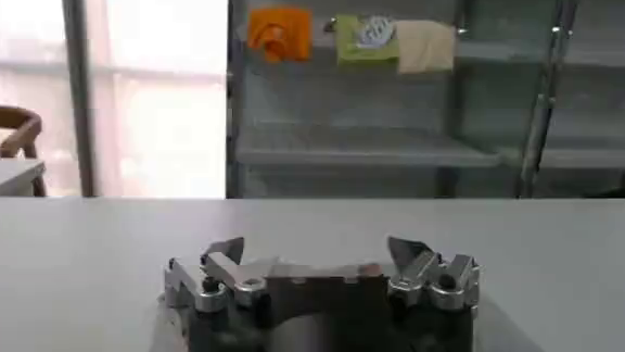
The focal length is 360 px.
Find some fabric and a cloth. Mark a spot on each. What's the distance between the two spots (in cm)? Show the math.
Fabric: at (352, 53), depth ≈ 107.3 cm
Cloth: at (279, 35), depth ≈ 102.5 cm
Offset in the image plane ≈ 21.9 cm
Depth offset = 107.3 - 102.5 = 4.8 cm
Total distance = √(offset in the image plane² + depth offset²) = √(21.9² + 4.8²) = 22.4 cm
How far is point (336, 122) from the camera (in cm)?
152.9
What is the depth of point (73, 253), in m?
0.41
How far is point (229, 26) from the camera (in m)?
0.93
